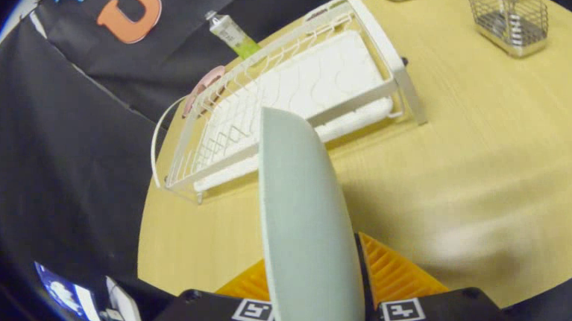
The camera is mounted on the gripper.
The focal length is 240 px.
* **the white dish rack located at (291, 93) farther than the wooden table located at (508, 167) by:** 252 millimeters
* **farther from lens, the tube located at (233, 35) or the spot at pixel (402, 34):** The tube located at (233, 35)
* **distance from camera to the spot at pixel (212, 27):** 488 millimeters
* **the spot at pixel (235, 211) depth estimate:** 347 millimeters
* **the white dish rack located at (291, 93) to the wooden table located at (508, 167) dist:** 341 millimeters
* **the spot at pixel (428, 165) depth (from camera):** 198 millimeters
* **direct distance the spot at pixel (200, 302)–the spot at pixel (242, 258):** 236 millimeters
